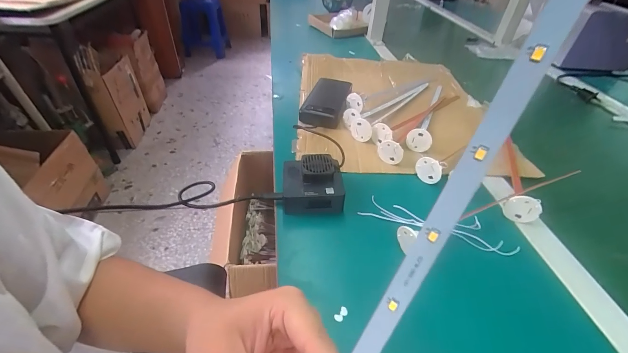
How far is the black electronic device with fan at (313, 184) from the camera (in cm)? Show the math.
Edges: (283, 185), (343, 185)
Actual size ≈ 7.9 cm
Apparent size = 343 - 283 = 60 px
Focal length ≈ 290 px
Depth = focal length · actual size / apparent size = 290 · 7.9 / 60 = 38.2 cm
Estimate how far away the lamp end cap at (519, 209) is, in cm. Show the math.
Edges: (501, 208), (542, 208)
Actual size ≈ 5.0 cm
Apparent size = 542 - 501 = 41 px
Depth = focal length · actual size / apparent size = 290 · 5.0 / 41 = 35.4 cm
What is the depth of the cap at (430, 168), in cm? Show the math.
Edges: (429, 157), (429, 184)
Actual size ≈ 3.8 cm
Apparent size = 184 - 157 = 27 px
Depth = focal length · actual size / apparent size = 290 · 3.8 / 27 = 40.8 cm
